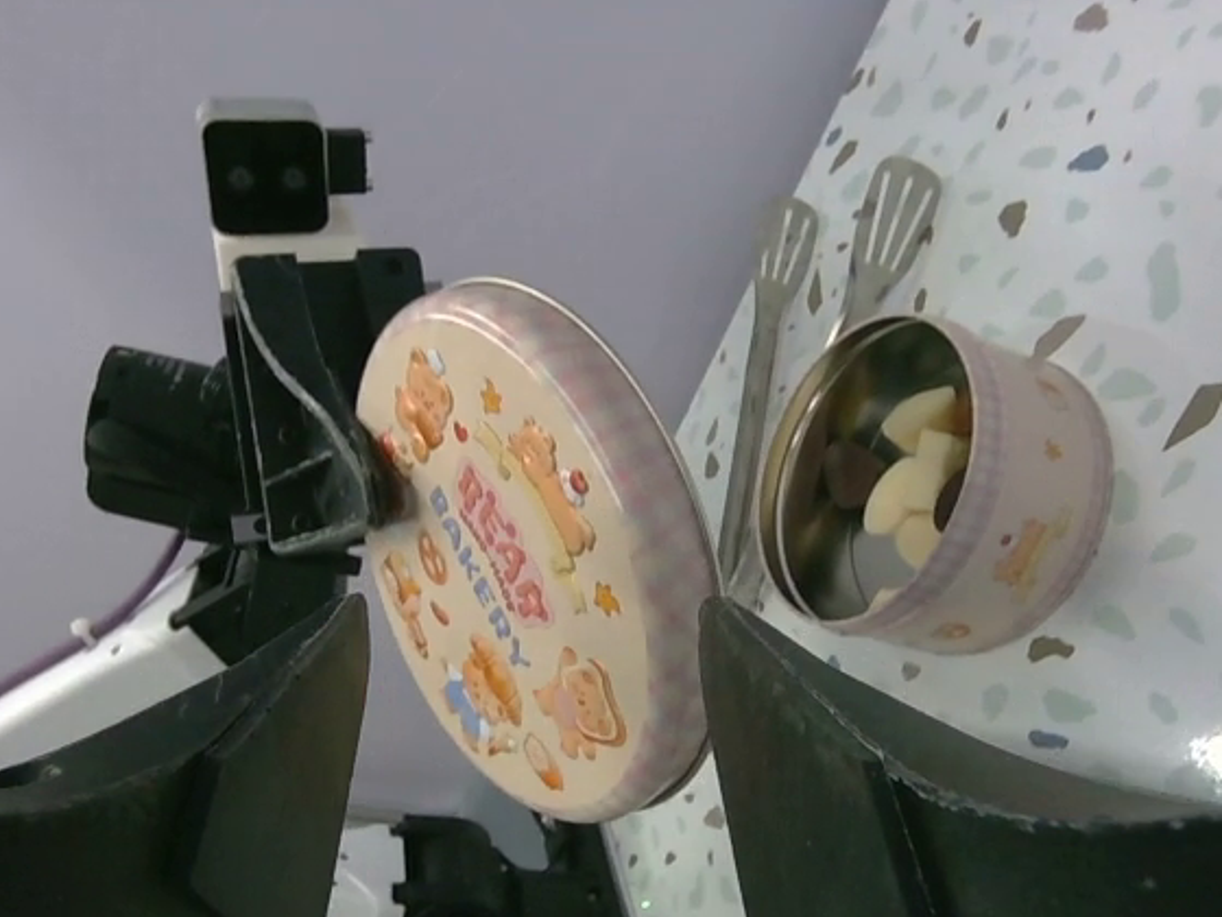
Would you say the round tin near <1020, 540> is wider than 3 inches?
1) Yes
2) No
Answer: 1) Yes
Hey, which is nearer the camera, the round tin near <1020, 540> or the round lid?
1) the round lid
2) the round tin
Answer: 1) the round lid
